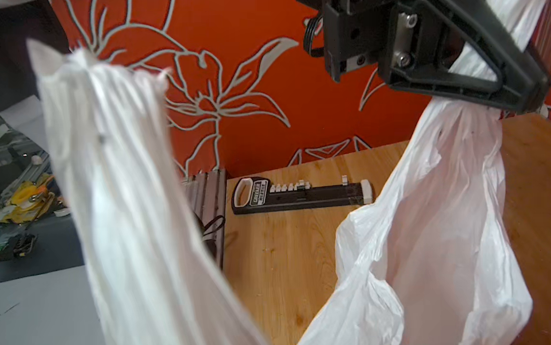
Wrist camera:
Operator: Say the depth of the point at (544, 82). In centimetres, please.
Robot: Its depth is about 12.9 centimetres.
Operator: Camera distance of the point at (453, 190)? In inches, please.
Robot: Around 8.1 inches.
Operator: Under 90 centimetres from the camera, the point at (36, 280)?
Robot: Yes.
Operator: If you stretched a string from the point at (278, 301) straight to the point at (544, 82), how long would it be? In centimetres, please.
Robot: Roughly 42.4 centimetres in a straight line.
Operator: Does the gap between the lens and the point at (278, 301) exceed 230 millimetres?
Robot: Yes.
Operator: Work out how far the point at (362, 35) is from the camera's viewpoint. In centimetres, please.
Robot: Roughly 18.8 centimetres.
